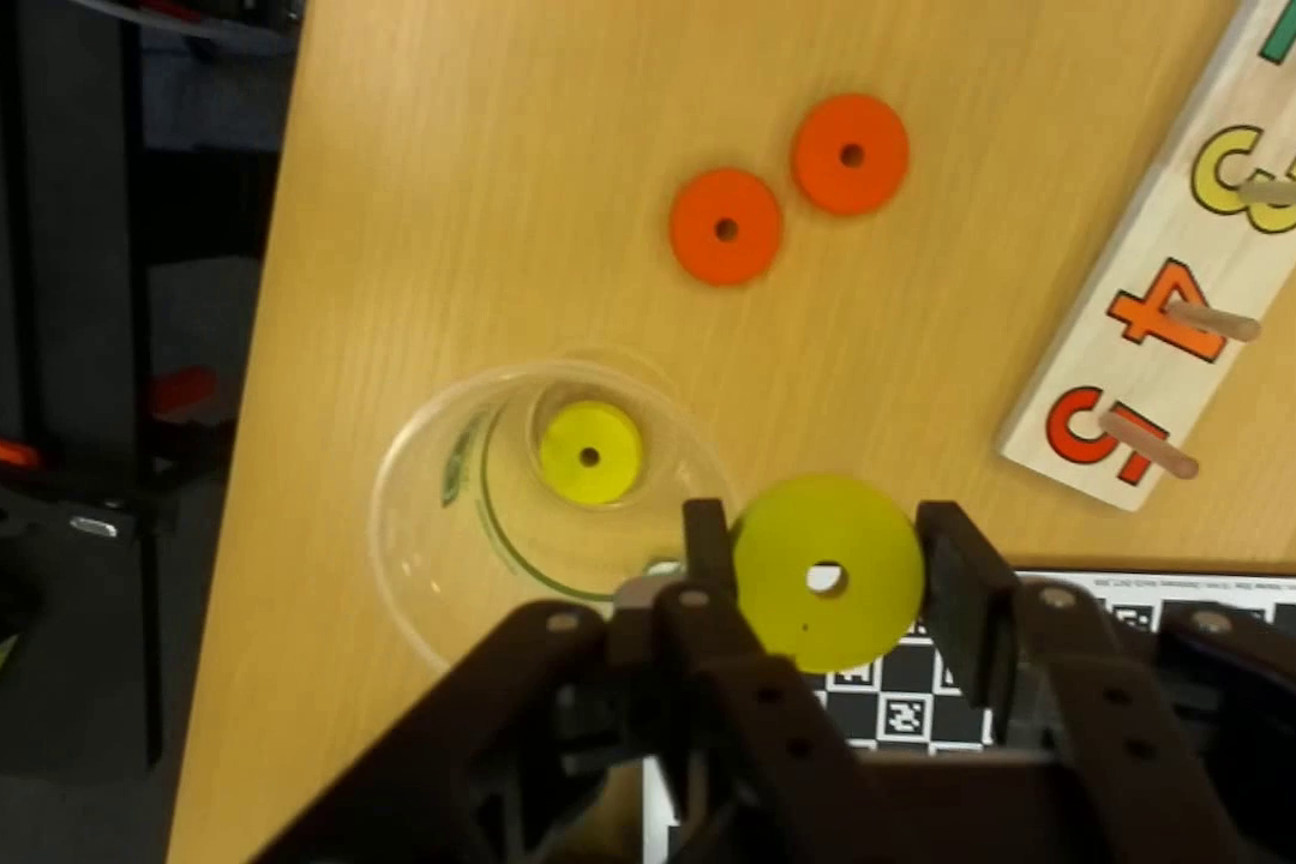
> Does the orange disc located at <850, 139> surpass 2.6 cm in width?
Yep.
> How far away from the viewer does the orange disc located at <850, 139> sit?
27.9 cm.
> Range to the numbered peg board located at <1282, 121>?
27.1 cm.
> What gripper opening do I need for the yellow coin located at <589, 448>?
3.6 cm.
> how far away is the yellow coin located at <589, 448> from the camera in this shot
30.9 cm.
